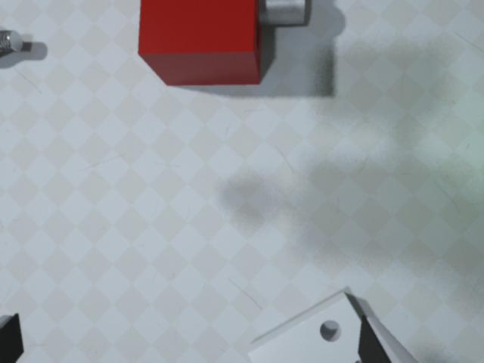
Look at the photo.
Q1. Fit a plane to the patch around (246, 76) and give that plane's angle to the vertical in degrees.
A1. 0°

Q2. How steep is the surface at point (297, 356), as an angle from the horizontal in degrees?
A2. 0°

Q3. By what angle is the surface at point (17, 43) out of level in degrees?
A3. 90°

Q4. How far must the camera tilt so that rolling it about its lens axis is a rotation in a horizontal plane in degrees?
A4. 8°

